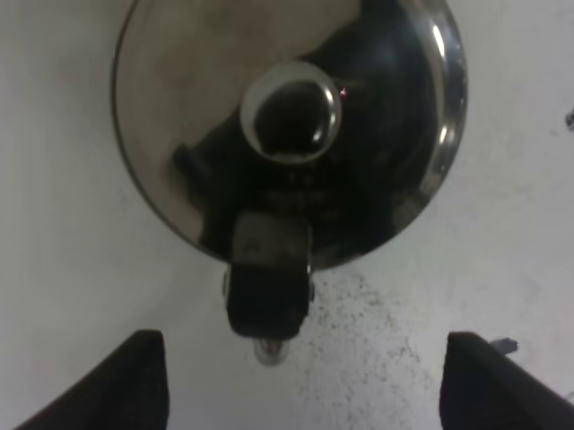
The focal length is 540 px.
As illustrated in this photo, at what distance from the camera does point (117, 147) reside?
209 millimetres

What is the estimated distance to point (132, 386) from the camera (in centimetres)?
9.6

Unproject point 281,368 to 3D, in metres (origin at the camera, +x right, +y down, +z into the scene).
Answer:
(-0.004, 0.061, 0.223)

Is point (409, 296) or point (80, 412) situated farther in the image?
point (409, 296)

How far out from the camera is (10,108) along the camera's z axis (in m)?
0.207

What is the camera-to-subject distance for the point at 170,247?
215 mm

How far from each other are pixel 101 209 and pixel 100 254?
0.061 feet

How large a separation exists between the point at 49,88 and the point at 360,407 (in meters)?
0.174

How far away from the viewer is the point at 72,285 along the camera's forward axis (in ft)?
0.719

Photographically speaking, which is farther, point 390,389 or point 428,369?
point 390,389

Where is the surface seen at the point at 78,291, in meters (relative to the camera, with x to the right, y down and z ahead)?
(-0.085, 0.029, 0.220)

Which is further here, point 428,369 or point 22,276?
point 22,276

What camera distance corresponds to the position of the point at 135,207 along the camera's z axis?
0.698ft

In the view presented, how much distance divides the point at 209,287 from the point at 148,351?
0.111 metres

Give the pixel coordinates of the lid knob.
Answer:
(291, 121)

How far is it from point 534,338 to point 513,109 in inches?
3.54

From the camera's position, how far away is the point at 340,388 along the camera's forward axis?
0.732ft

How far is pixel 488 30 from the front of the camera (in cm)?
19.9
